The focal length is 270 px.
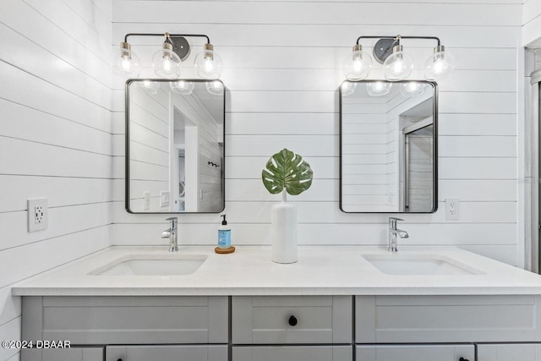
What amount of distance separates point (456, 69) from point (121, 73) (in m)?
1.79

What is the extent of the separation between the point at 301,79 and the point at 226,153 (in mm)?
582

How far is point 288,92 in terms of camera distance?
1521 millimetres

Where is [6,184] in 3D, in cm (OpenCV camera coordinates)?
(-88, 1, 91)

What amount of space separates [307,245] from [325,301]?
1.77 ft

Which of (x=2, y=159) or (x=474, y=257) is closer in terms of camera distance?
(x=2, y=159)

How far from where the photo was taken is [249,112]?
152 cm

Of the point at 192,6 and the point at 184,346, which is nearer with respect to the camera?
the point at 184,346

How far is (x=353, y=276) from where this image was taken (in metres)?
1.06

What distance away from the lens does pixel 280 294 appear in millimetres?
964

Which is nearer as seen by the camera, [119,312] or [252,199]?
[119,312]

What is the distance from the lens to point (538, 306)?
0.98 m

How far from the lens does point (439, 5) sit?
1524mm

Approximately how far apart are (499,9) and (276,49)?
4.11 ft

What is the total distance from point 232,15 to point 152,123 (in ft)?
2.44

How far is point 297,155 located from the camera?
1.32 metres

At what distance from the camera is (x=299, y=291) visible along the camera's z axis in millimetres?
964

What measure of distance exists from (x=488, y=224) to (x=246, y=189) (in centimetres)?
135

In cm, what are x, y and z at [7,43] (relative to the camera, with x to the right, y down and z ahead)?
(-88, -46, 92)

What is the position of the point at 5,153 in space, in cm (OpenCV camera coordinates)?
(-88, -9, 91)

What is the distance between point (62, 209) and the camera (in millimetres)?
1157
